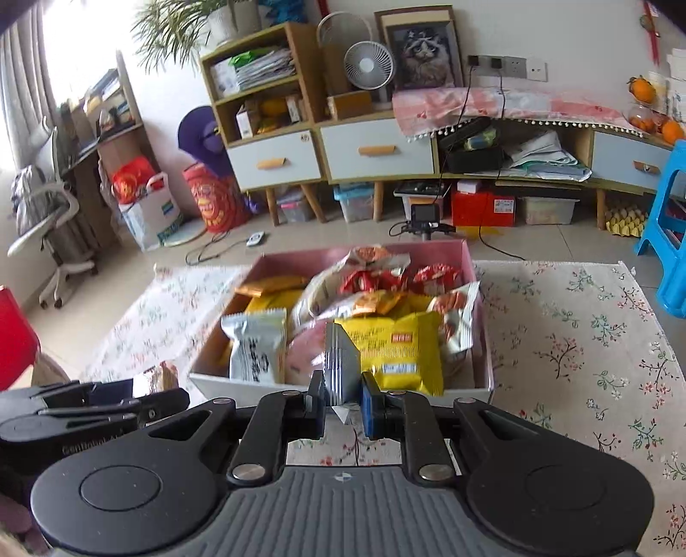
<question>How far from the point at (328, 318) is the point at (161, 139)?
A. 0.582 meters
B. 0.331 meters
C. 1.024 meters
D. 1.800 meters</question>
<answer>D</answer>
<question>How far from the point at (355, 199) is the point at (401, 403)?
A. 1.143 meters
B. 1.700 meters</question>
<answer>A</answer>
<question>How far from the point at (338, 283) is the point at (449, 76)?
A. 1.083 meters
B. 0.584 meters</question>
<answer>A</answer>
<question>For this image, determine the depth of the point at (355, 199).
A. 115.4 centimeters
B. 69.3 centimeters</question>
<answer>A</answer>
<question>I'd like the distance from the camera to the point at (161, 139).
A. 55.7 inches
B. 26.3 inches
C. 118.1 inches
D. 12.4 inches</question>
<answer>A</answer>
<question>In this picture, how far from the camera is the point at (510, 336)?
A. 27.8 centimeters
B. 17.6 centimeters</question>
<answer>A</answer>
